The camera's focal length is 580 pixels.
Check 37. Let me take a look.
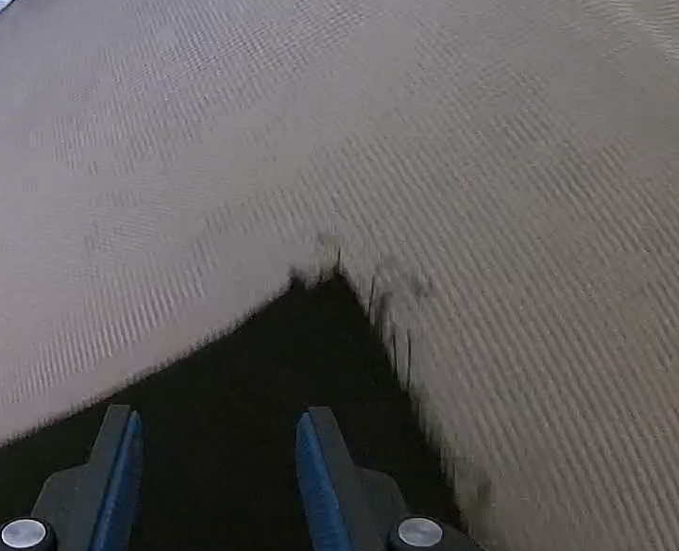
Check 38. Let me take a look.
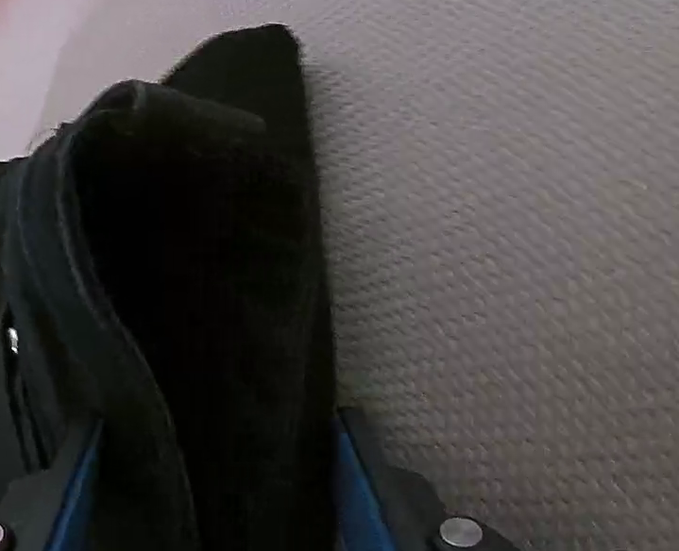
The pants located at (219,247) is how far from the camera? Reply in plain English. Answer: That's 4.4 inches.
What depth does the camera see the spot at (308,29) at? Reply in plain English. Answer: That's 5.8 inches.
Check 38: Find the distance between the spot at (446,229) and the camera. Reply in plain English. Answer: 4.5 inches, roughly.
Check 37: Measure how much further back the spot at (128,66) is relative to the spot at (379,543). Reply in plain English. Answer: 7.6 inches.
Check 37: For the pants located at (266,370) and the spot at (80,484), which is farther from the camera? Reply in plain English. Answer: It would be the pants located at (266,370).
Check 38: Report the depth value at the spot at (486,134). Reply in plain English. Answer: That's 4.3 inches.
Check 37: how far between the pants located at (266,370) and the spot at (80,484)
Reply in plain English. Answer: About 3.9 inches, straight-line.
